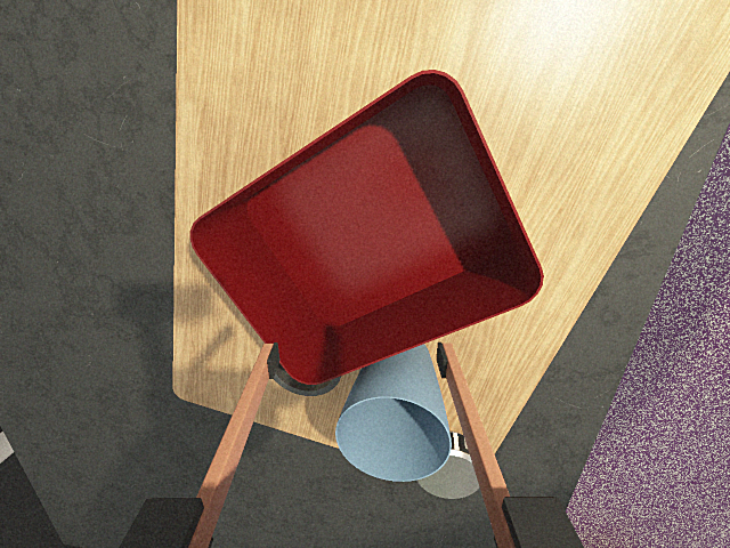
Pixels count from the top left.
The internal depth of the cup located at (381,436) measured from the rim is 4.4 inches.
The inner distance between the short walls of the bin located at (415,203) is 8.7 inches.
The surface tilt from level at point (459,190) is 0°.
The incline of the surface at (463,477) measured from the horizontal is 0°.
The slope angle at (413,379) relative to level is 83°.
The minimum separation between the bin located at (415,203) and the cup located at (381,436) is 0.7 inches.
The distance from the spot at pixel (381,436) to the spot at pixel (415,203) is 9.3 inches.
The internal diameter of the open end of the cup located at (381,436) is 3.8 inches.
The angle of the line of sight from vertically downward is 26°.
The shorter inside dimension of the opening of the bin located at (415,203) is 6.6 inches.
